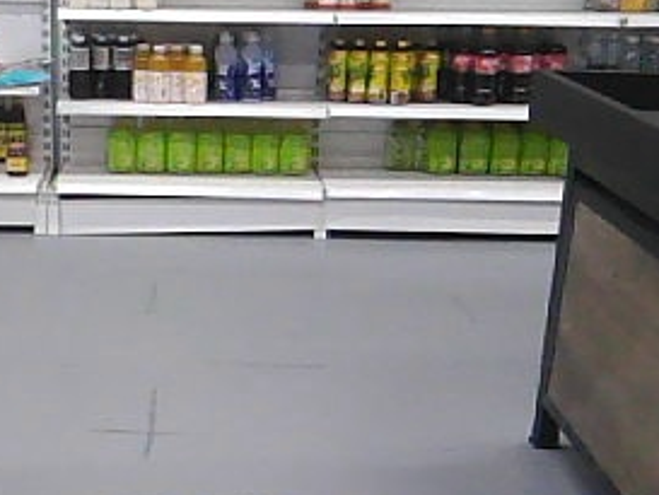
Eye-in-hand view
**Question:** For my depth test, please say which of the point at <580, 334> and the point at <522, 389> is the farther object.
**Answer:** the point at <522, 389>

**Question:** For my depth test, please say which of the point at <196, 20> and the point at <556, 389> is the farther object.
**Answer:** the point at <196, 20>

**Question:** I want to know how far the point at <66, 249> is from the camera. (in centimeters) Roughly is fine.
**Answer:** roughly 370 centimeters

